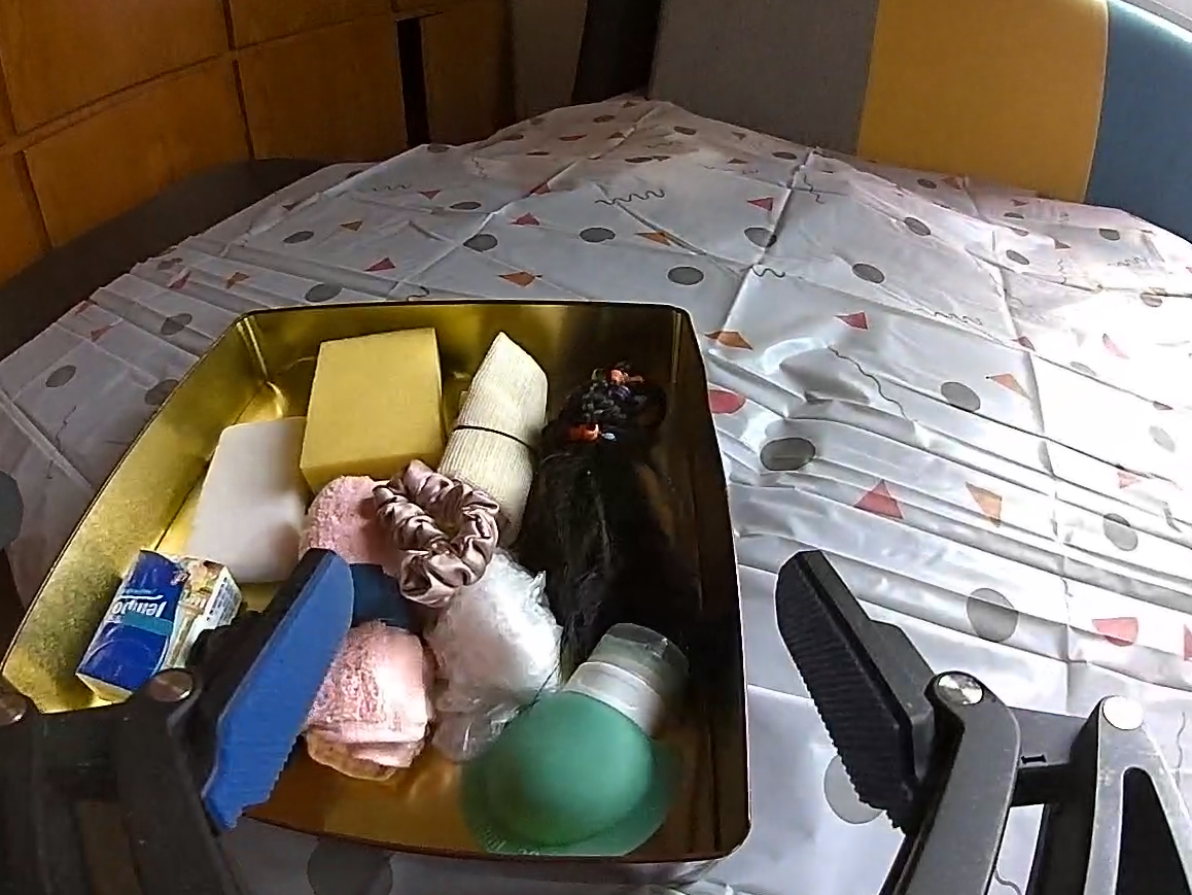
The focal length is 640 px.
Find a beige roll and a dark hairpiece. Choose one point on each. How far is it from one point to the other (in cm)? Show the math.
Beige roll: at (496, 437), depth ≈ 28.2 cm
Dark hairpiece: at (604, 519), depth ≈ 23.3 cm
Gap in the image plane ≈ 5.2 cm
Depth gap = 28.2 - 23.3 = 4.9 cm
Straight-line distance = √(gap in the image plane² + depth gap²) = √(5.2² + 4.9²) = 7.1 cm
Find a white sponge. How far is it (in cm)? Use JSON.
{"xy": [254, 498], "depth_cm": 27.6}
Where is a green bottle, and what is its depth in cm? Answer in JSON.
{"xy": [568, 782], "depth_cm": 15.8}
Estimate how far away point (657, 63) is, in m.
0.986
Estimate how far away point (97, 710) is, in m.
0.061
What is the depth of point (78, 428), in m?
0.347
